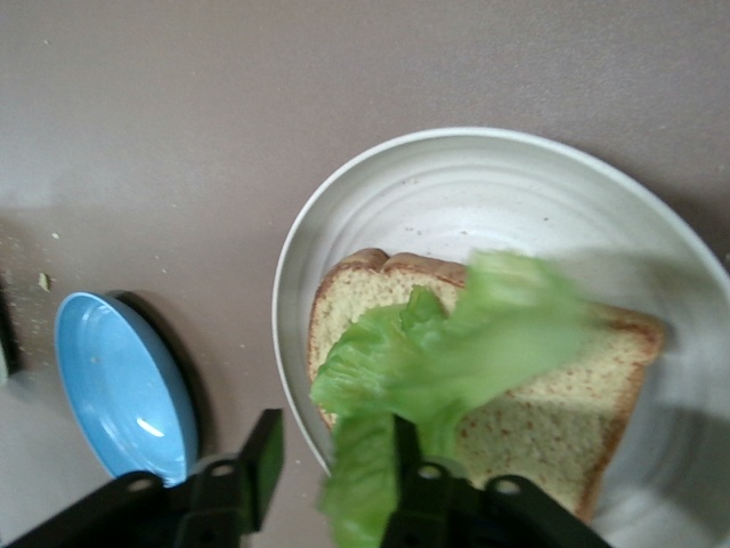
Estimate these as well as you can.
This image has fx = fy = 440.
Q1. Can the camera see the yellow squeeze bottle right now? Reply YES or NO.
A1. NO

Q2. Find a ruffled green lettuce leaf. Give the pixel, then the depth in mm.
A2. (456, 355), 147mm

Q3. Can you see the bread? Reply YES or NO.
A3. YES

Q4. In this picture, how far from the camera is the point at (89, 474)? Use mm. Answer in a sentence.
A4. It's roughly 528mm from the lens.

